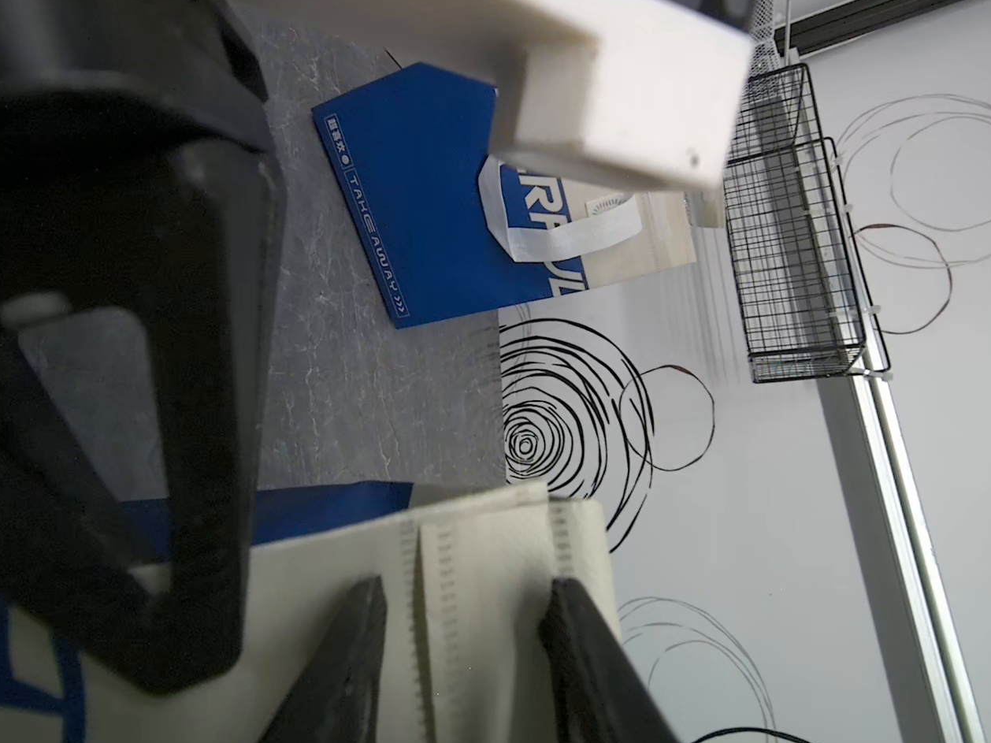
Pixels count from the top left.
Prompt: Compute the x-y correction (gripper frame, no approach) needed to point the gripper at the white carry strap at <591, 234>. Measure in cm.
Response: 8.7cm right, then 4.4cm down

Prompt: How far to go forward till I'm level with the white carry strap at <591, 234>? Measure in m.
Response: approximately 0.309m

